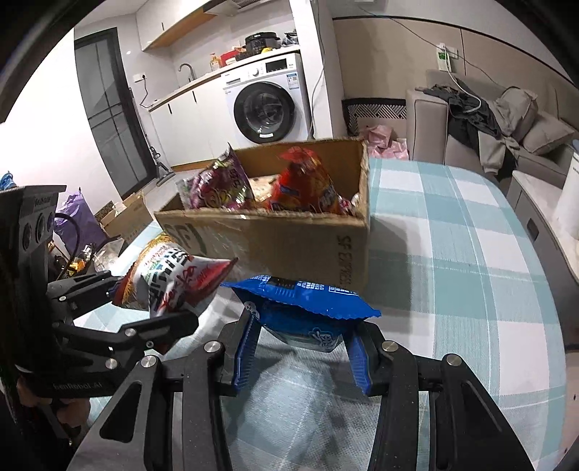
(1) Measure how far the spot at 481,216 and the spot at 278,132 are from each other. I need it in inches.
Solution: Roughly 68.9 in
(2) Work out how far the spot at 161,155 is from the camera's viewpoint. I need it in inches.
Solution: Roughly 97.5 in
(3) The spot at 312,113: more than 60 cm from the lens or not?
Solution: Yes
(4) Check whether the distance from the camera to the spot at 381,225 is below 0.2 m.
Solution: No
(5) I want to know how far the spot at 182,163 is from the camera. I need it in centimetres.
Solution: Roughly 253.7 cm
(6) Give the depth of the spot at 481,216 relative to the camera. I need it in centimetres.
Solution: Roughly 29.7 cm
